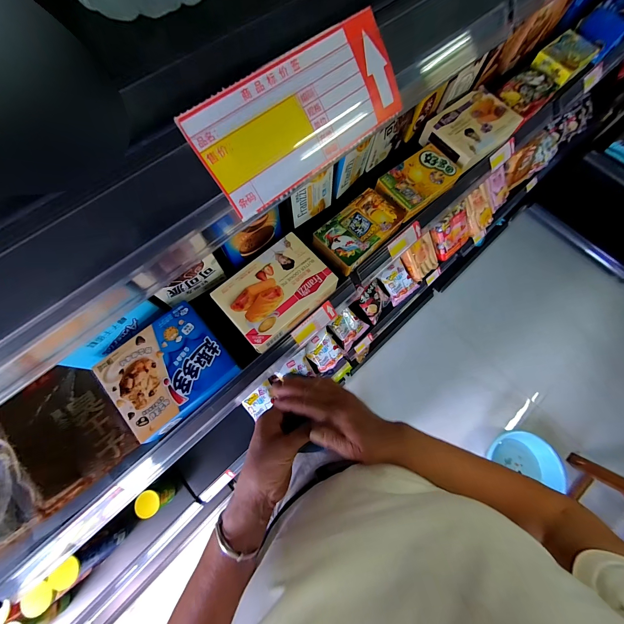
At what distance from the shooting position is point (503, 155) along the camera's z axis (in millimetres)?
626

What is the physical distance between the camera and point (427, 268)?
1.129 m

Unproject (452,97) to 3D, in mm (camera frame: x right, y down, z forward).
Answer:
(309, -472, 606)

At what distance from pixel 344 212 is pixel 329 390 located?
322 millimetres

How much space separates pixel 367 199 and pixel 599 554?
0.523m

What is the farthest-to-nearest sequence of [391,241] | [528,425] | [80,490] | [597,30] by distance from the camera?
1. [528,425]
2. [597,30]
3. [391,241]
4. [80,490]

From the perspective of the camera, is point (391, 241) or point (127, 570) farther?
point (127, 570)

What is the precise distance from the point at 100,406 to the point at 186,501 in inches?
27.94

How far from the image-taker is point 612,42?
673mm

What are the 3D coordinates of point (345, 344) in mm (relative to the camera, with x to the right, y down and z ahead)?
(127, 122, 1043)

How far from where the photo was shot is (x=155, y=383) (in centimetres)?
39.0

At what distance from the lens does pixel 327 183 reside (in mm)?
488

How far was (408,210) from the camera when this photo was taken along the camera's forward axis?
516 mm

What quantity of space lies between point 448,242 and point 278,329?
979 millimetres

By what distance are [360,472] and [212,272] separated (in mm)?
362

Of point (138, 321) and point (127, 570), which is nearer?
point (138, 321)

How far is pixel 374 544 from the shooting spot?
0.761 ft

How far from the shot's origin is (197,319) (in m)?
0.421

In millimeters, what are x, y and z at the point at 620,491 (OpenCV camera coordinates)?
(1290, 751, 1150)

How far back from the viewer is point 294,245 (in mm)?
467

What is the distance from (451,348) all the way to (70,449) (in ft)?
6.371

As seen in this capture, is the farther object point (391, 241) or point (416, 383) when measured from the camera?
point (416, 383)

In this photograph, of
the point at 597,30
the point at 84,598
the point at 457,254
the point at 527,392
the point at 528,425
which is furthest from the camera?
the point at 527,392
